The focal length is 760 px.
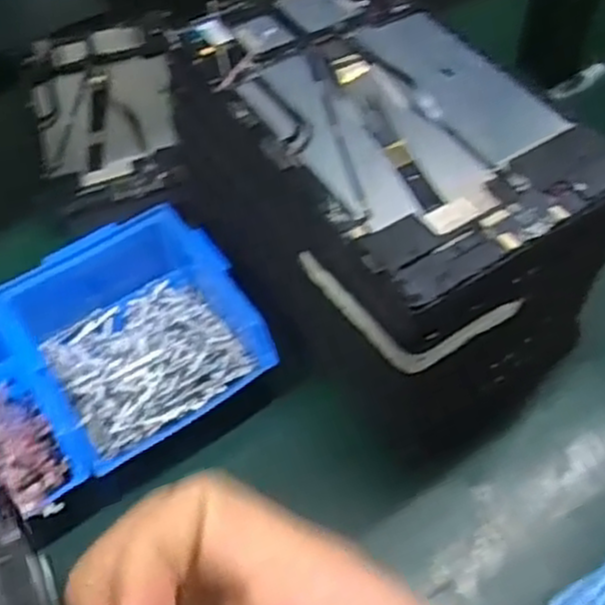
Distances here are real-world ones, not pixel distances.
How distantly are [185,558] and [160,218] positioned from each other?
330 mm

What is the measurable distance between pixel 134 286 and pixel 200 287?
5.4 cm

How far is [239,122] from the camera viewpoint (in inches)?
15.48

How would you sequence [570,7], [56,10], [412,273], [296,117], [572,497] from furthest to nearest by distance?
[56,10] > [570,7] > [572,497] > [296,117] > [412,273]

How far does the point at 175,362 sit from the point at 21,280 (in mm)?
108

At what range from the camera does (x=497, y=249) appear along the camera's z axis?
1.109ft

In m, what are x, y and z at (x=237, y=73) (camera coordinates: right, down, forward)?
(-0.035, -0.126, 0.409)

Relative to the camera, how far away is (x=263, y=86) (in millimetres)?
407

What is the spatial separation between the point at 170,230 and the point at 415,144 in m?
0.19

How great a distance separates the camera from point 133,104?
649 millimetres

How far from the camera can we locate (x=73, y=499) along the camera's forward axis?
1.370 ft

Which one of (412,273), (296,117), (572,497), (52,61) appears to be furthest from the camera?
(52,61)

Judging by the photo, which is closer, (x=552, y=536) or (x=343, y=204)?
(x=343, y=204)

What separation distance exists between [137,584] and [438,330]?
206 mm

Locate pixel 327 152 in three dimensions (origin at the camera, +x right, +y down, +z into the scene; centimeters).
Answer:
(1.3, -7.7, 38.1)

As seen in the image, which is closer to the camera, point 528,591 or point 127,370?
point 528,591

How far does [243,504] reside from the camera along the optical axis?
20.7cm

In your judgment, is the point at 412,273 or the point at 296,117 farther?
the point at 296,117

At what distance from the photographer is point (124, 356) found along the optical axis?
19.57 inches

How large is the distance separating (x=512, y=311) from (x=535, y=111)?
0.11 m

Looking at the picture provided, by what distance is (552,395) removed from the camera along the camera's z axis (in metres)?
0.48

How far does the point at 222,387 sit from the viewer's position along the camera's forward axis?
468mm

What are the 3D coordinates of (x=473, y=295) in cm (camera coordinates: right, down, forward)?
(8.0, -0.3, 35.3)
